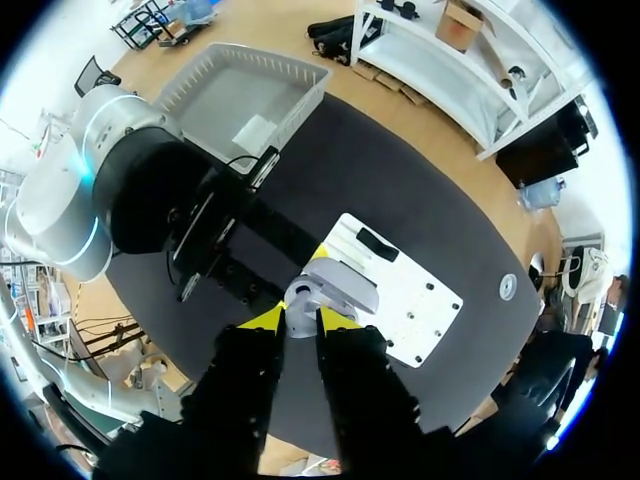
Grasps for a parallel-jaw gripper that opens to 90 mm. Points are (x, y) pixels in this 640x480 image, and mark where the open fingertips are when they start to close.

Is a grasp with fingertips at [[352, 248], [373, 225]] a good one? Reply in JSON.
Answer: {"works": true}

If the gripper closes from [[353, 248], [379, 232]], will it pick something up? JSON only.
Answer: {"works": true}

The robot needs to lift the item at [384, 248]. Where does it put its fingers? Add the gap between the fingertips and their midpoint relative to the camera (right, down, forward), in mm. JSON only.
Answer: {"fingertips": [[356, 225], [387, 267]], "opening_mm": 86, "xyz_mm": [102, 21, 323]}

